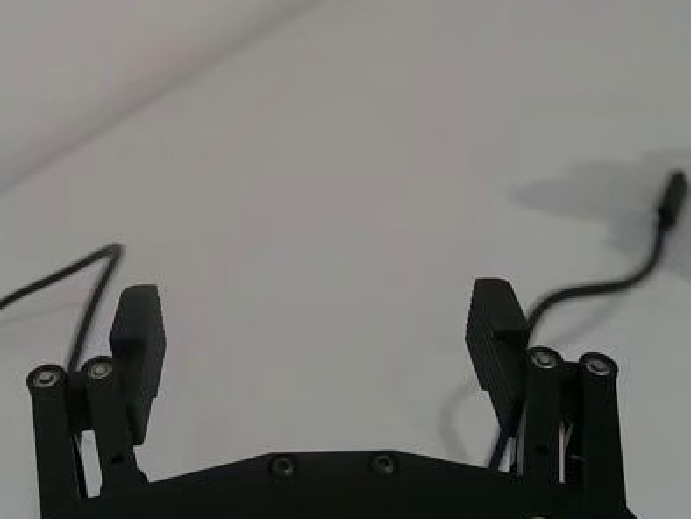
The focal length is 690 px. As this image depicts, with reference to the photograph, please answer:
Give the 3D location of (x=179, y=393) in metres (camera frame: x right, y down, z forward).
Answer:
(-0.085, 0.069, 0.347)

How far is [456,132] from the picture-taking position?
0.44 m

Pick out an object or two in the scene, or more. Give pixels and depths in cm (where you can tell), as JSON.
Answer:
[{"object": "plug", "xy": [672, 195], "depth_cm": 36.0}, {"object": "cable", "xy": [593, 286]}]

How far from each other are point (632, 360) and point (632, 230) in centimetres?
8.1

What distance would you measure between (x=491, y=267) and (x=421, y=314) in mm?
46

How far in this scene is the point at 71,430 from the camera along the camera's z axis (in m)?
0.14

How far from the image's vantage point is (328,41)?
55.1 cm

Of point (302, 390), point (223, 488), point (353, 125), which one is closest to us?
point (223, 488)

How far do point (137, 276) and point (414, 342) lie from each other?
173 mm

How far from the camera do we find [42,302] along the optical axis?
40.6 centimetres

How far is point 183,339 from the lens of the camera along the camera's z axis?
14.58 inches

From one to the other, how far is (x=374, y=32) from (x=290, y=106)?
0.10 meters

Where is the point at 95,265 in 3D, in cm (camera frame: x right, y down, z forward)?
(-15.6, 0.4, 41.9)

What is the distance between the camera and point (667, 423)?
11.40 inches

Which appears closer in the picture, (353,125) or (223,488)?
(223,488)

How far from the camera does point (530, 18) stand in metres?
0.51

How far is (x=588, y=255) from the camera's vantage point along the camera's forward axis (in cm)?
36.0
